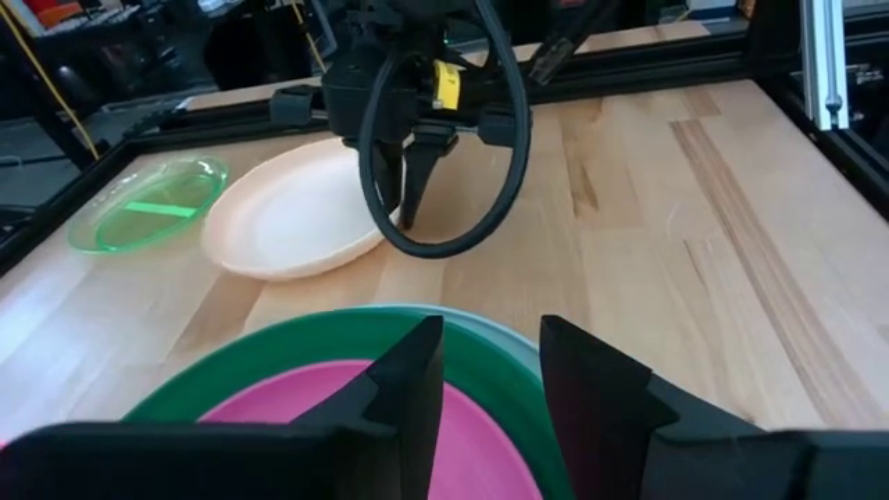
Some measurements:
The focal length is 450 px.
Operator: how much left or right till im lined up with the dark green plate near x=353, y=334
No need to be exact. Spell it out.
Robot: Left: six centimetres
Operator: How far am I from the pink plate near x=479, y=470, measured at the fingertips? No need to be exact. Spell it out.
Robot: Eleven centimetres
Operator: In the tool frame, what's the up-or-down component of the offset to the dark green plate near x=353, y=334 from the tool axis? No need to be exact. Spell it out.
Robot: Down: seven centimetres
